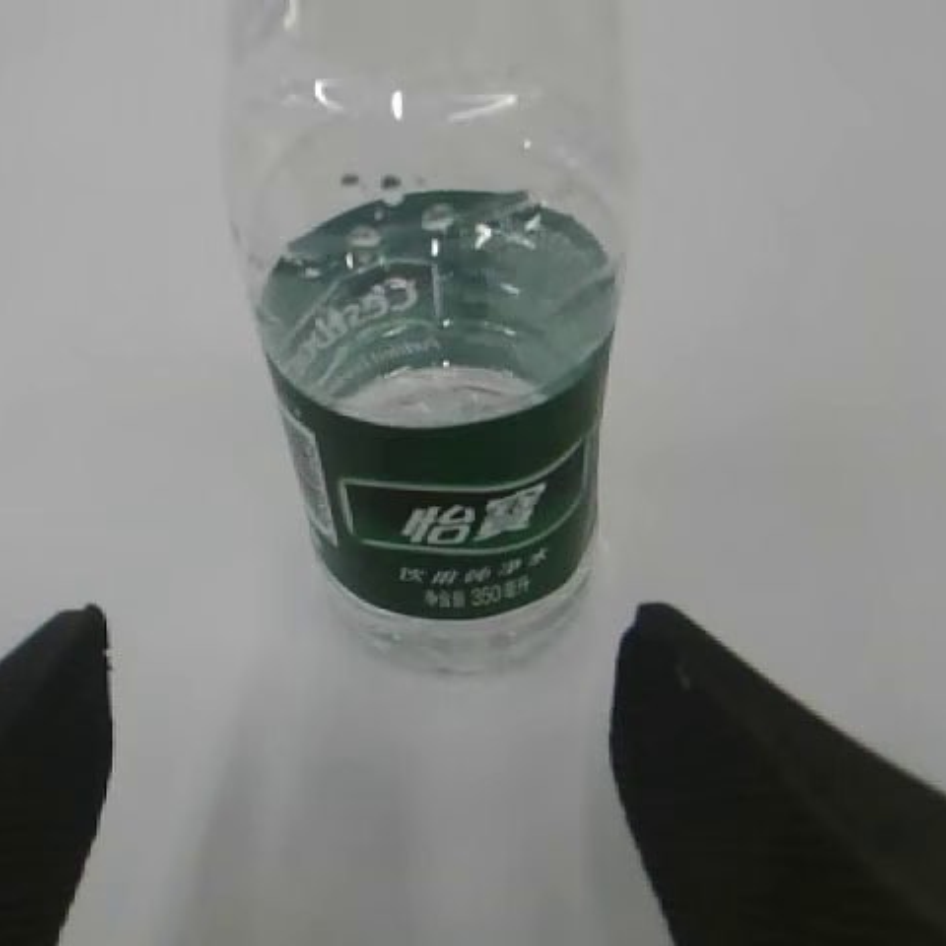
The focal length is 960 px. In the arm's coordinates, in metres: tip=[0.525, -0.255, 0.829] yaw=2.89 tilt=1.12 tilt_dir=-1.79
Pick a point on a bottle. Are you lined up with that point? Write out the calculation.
Bottle: at (426, 148)
Spot straight below the gripper: (376, 834)
Offset right in the image: about 0.024 m
Offset up in the image: about 0.239 m
Image right, in the arm's axes = (cos(yaw), sin(yaw)) = (cos(2.89), sin(2.89)) = (-0.969, 0.249)
Image up, in the arm's axes = (-sin(yaw), cos(yaw)) = (-0.249, -0.969)
Move = offset right * image right + offset up * image up = 0.024 * (-0.969, 0.249) + 0.239 * (-0.249, -0.969) = (-0.083, -0.226) m
Goal = tip + move = (0.525, -0.255) + (-0.083, -0.226) = (0.442, -0.481) m
Distance to move = sqrt((-0.083)^2 + (-0.226)^2) = 0.241 m
Lined up (within 0.02 m)? 0.241 >= 0.02, so no
